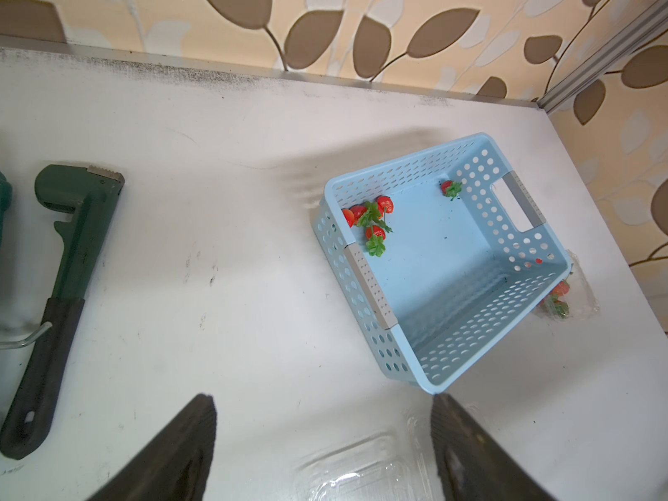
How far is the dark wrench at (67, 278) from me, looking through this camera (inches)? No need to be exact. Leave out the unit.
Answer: 9
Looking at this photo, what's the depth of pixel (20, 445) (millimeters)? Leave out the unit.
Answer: 188
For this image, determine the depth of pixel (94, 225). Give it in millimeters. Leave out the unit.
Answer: 246
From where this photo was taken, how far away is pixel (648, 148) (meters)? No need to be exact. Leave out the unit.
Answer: 0.59
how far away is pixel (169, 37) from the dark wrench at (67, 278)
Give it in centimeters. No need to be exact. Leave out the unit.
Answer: 31
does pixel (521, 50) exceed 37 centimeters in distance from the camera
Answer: yes
